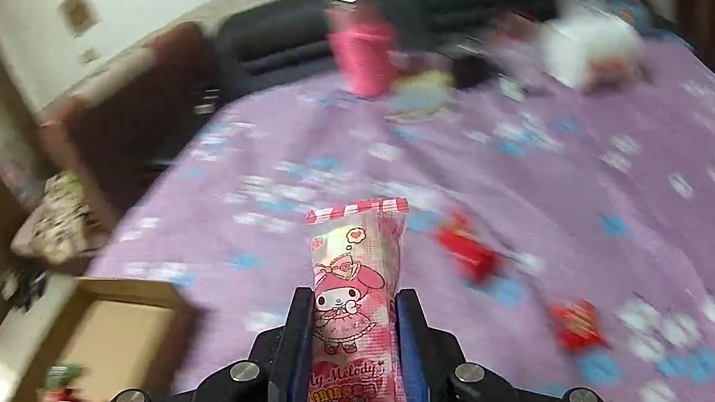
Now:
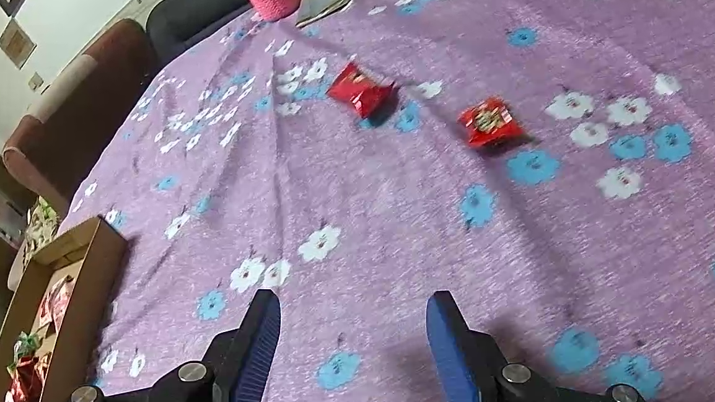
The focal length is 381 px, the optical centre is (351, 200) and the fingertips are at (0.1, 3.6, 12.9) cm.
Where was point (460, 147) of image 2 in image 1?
[551, 339]
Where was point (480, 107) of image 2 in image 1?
[574, 308]
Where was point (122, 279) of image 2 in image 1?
[187, 352]
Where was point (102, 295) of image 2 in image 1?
[165, 362]
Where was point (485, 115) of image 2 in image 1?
[577, 318]
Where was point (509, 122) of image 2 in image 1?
[594, 328]
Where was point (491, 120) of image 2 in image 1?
[581, 324]
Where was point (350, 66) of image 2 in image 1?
[454, 210]
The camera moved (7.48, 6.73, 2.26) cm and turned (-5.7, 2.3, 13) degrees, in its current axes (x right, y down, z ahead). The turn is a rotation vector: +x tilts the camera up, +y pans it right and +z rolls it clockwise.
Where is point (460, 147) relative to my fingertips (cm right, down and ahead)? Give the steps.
Same point in image 1: (551, 339)
Lens distortion: too large to triangulate
Depth by eye ~ 19.5 cm
Right of the camera ~ 5.8 cm
Down from the camera ~ -2.8 cm
Offset = (right, down, depth) - fingertips = (5.8, -2.8, 19.5) - (0.1, 3.6, 12.9) = (5.7, -6.4, 6.6) cm
Between the fingers? no
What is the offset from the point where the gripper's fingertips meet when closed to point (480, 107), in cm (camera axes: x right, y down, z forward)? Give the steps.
Same point in image 1: (574, 308)
Lens distortion: too large to triangulate
Depth by eye ~ 19.5 cm
Right of the camera ~ 7.0 cm
Down from the camera ~ -5.0 cm
Offset = (right, down, depth) - fingertips = (7.0, -5.0, 19.5) - (0.1, 3.6, 12.9) = (6.9, -8.6, 6.6) cm
Between the fingers? no
